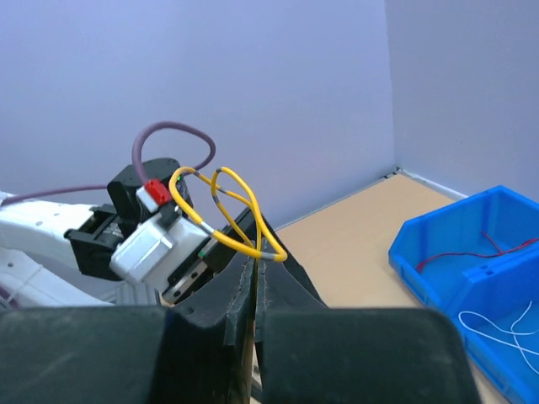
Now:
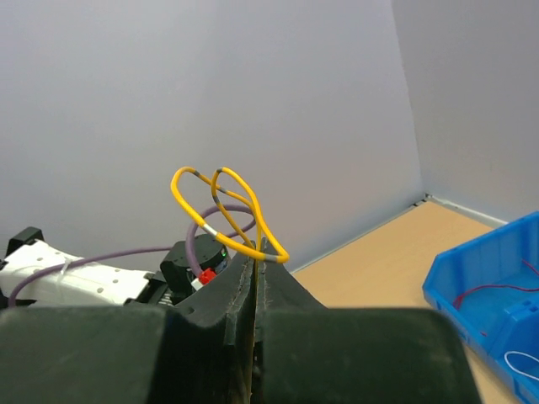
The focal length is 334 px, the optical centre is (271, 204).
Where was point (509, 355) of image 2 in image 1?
[462, 314]
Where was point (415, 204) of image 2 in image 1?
[386, 177]
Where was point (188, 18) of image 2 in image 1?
out of view
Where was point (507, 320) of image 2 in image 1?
[464, 282]
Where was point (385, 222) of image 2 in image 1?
[356, 192]
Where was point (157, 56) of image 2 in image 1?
out of view
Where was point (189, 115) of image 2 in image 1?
[162, 65]
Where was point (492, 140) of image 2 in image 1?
[465, 114]
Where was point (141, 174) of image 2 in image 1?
[109, 125]
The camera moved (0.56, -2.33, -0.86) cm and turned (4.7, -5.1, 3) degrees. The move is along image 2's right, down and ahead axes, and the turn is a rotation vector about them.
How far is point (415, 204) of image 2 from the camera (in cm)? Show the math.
Same point in image 1: (386, 177)
Lens distortion: small
With the camera's turn undone = (386, 177) rotated by (-4.7, 5.1, -3) degrees = (419, 197)
Parallax in y = 197 - 204 = -7 px, too small to triangulate
Estimated depth ~ 95.6 cm
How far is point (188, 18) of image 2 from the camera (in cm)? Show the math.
Same point in image 1: out of view, so can't triangulate
Estimated depth ~ 64.0 cm
